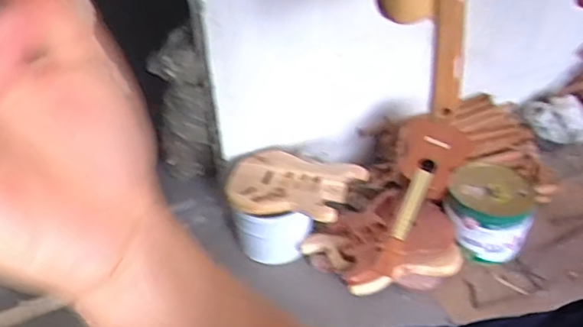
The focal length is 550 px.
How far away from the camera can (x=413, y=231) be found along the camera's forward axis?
1.72 metres

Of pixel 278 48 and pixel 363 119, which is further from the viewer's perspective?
pixel 363 119

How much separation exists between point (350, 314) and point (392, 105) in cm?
83.8

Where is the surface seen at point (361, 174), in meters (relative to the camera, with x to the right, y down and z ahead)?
(0.228, 0.036, 1.775)

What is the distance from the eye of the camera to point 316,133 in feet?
7.01

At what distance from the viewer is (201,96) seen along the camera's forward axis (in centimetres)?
192.9

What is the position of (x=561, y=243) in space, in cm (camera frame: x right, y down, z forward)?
(88.7, 26.3, 179.5)

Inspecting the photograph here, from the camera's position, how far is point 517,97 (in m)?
2.08

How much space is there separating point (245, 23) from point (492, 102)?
3.287ft

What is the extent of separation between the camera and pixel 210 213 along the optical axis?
2042 mm

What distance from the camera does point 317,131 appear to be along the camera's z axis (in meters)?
2.13

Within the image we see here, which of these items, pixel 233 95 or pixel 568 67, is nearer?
pixel 233 95

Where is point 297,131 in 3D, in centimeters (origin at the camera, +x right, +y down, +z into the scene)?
(2.2, -12.4, 207.7)

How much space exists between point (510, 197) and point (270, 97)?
85.7 cm

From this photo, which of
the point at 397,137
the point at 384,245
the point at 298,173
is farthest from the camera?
the point at 397,137

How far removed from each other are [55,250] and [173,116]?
1.94m

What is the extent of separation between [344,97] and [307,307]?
796 mm

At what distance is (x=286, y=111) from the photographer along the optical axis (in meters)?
2.00

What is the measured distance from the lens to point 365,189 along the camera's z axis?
6.190 feet

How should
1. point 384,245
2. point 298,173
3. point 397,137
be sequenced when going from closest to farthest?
point 384,245 → point 298,173 → point 397,137

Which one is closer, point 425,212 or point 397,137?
point 425,212

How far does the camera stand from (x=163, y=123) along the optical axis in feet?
6.93

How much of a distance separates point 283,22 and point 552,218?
42.93 inches
